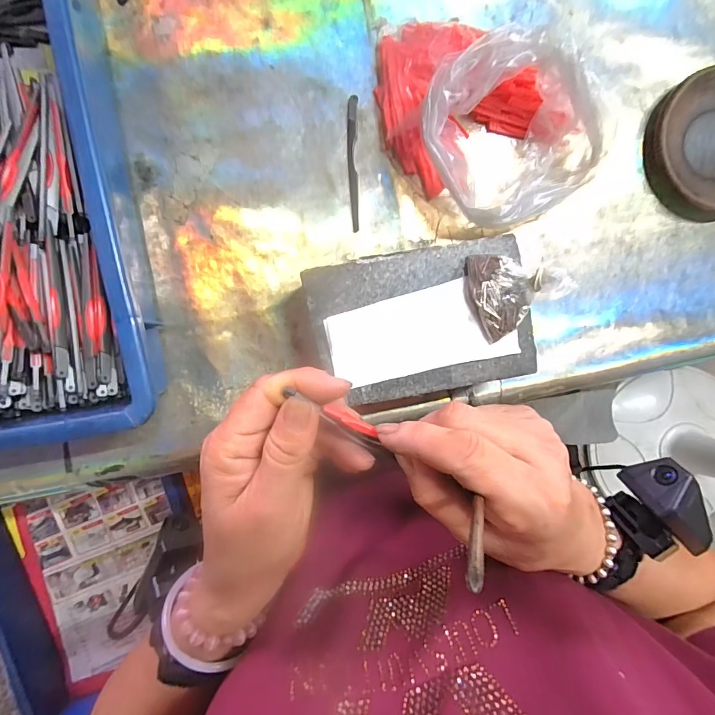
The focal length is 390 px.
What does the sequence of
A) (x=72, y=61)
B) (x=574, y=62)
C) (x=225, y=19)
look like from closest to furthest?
(x=72, y=61)
(x=574, y=62)
(x=225, y=19)

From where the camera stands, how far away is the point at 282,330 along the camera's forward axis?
32.1 centimetres

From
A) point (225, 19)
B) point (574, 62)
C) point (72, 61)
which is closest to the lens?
point (72, 61)

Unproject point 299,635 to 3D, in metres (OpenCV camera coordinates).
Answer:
(-0.033, 0.159, 0.225)

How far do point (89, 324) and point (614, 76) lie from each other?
0.45m

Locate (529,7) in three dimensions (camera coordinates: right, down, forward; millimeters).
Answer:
(141, -285, 318)

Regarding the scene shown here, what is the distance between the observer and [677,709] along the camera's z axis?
0.17 meters

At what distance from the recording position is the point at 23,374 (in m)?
0.26

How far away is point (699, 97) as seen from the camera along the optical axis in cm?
32.3

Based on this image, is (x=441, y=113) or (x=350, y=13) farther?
(x=350, y=13)

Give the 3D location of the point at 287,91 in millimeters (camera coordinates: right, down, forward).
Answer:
(-55, -210, 310)

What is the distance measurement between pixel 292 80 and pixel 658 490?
37.6cm

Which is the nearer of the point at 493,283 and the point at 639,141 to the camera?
the point at 493,283

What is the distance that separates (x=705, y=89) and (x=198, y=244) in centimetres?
43.3

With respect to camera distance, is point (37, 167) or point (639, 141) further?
point (639, 141)

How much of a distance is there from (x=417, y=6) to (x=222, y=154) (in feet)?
0.64

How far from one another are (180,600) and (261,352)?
6.88 inches

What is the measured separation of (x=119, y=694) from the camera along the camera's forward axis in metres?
0.26

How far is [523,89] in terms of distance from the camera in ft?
1.00

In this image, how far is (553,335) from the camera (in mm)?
340

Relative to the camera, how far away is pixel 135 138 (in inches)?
12.04

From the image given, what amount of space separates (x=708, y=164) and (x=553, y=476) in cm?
34.6

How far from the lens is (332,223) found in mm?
320
